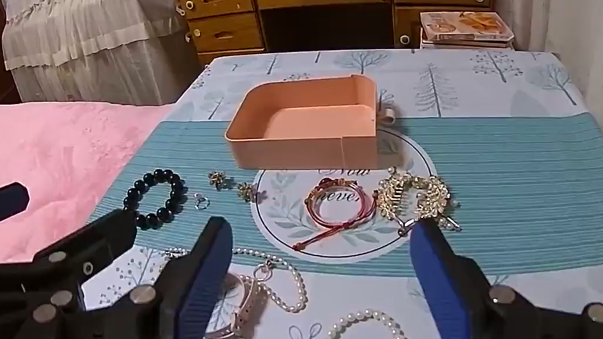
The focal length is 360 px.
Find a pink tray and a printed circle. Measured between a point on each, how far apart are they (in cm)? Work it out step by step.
Pink tray: pixel (305, 124), depth ≈ 48.6 cm
Printed circle: pixel (282, 219), depth ≈ 37.2 cm
Difference across the image ≈ 10.5 cm
Depth difference = 48.6 - 37.2 = 11.4 cm
Straight-line distance = √(difference across the image² + depth difference²) = √(10.5² + 11.4²) = 15.5 cm
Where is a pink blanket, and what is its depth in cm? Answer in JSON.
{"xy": [64, 151], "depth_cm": 77.7}
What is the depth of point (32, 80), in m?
1.690
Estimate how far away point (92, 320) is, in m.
0.066
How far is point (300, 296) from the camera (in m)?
0.298
